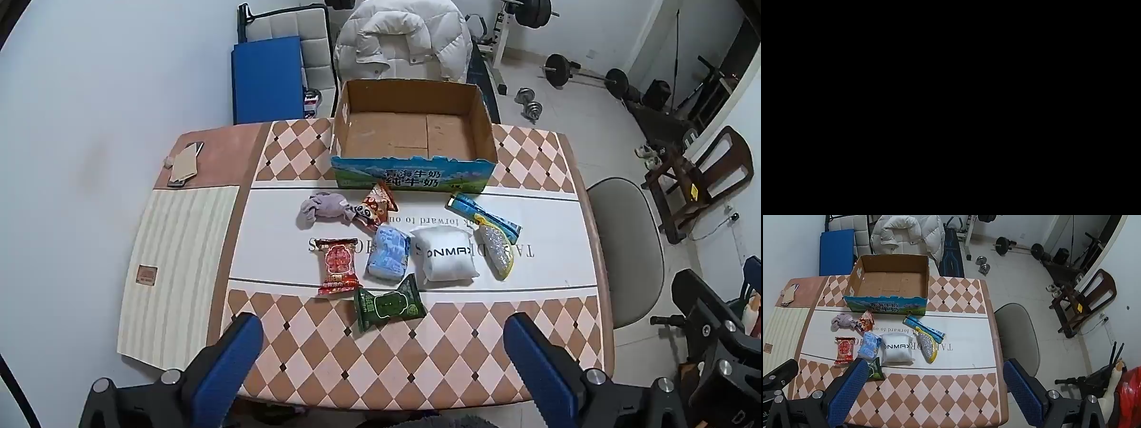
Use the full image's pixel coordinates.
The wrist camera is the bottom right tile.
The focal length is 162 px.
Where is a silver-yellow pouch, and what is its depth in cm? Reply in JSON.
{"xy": [927, 348], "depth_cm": 55.7}
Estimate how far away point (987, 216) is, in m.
1.605
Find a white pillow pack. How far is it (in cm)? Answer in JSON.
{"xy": [896, 348], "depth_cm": 51.7}
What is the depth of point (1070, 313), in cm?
171.5
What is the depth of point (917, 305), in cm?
60.0
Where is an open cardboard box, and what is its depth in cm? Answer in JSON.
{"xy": [887, 284], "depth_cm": 72.2}
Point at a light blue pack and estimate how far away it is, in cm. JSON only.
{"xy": [869, 346], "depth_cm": 52.7}
